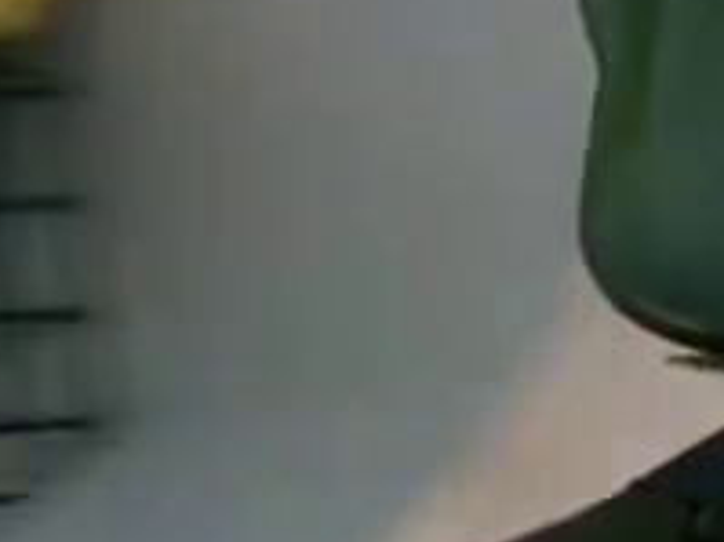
what is distance of the point at 562,103 to the camera
Use inches. Number only.
11.4

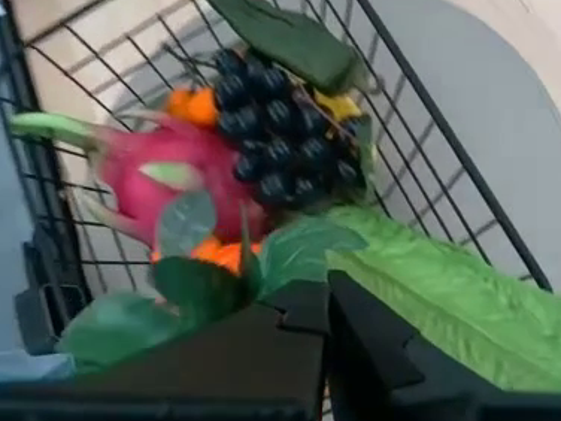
what is distance of the point at 409,287 to the camera
Use inches. Number only.
7.8

